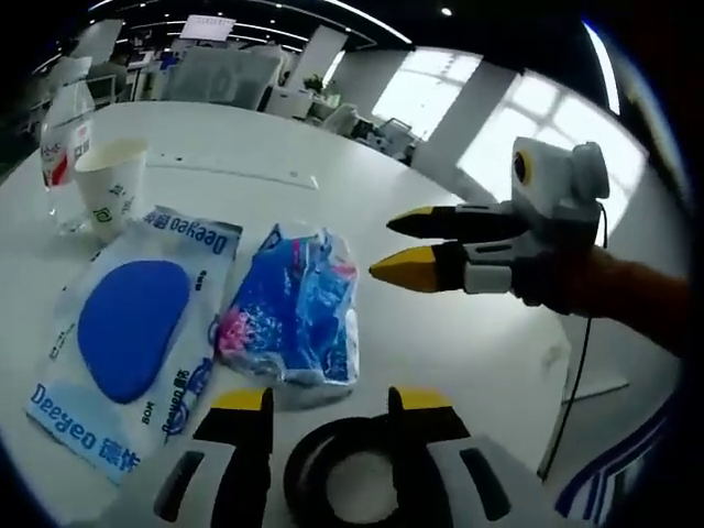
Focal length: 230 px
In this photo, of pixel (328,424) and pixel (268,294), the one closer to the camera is pixel (328,424).
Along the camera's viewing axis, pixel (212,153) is 29.7 centimeters out.
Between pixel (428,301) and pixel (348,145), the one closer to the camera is pixel (428,301).
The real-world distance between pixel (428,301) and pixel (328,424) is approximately 18.9 centimeters.
